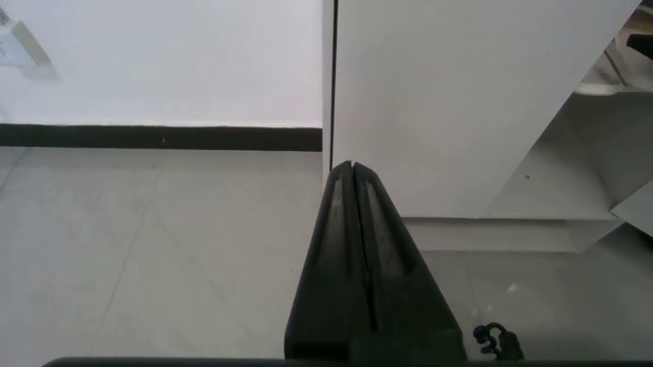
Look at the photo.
- Of the two, the surface at <56, 148> and the surface at <411, 122>, which is closest to the camera?
- the surface at <411, 122>
- Of the two, the surface at <356, 72> and the surface at <562, 239>, which is closest to the camera?
- the surface at <356, 72>
- Of the two, the surface at <399, 185> and the surface at <28, 159>, which is closest to the camera?
- the surface at <399, 185>
- Is the surface at <67, 163> at less than 2000 mm from the camera? (Y/N)
- Y
- What distance is there between the surface at <28, 159> and the surface at <562, 239>?
- around 1272 mm
